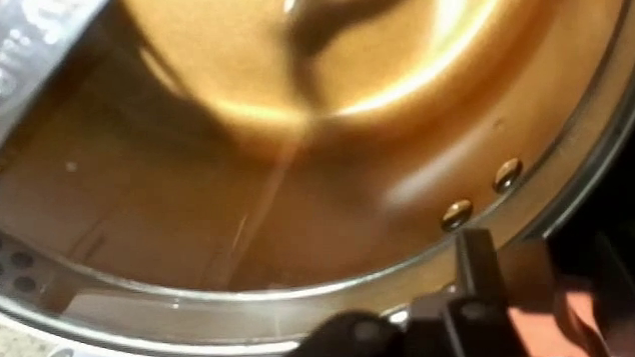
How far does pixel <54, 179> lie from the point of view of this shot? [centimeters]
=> 25.7 centimeters
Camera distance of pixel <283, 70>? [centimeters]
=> 31.1 centimeters
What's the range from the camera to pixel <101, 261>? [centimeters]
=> 24.1 centimeters
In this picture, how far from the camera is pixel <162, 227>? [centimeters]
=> 26.0 centimeters
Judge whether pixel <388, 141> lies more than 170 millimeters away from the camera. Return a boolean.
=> True
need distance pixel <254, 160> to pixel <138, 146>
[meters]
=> 0.044 meters
